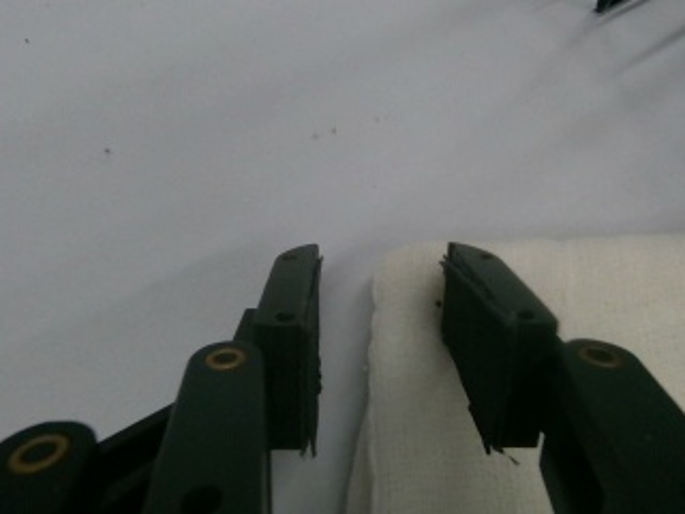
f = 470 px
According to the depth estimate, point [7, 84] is 12.9 centimetres from the camera.
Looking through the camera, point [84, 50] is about 13.8 centimetres away.
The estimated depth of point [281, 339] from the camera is 7.1 centimetres.
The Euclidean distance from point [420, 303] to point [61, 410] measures 8.2 centimetres.
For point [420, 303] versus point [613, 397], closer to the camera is point [613, 397].
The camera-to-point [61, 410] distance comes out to 10.0 centimetres.
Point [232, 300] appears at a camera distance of 11.5 centimetres.
